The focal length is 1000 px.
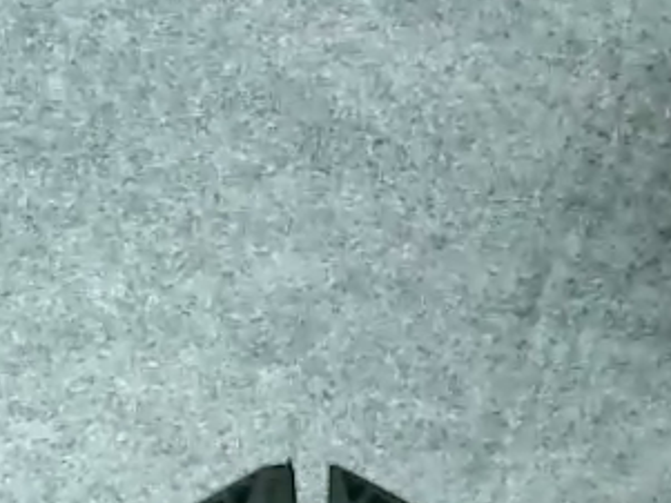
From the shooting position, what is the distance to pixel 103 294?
0.273 meters

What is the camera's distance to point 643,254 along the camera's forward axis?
25.3 cm

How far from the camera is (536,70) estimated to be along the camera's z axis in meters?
0.257

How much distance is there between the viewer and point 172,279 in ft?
0.888

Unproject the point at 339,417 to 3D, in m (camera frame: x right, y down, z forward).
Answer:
(0.001, 0.044, 0.264)

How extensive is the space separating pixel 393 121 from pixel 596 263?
6.3 cm

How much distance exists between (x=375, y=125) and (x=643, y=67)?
0.068 m

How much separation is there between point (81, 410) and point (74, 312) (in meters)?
0.027

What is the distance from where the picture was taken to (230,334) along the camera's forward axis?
268 mm

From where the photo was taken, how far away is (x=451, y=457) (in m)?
0.259

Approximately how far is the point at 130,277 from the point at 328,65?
77mm

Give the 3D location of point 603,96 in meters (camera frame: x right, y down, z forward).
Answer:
(0.067, -0.039, 0.254)

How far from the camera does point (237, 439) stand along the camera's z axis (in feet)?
0.878

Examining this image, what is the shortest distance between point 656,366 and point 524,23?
0.304 feet

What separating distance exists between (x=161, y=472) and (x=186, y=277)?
54 mm

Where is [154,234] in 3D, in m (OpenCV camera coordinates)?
(-0.048, -0.004, 0.271)

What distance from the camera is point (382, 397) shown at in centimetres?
26.2

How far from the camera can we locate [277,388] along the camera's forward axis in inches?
10.48
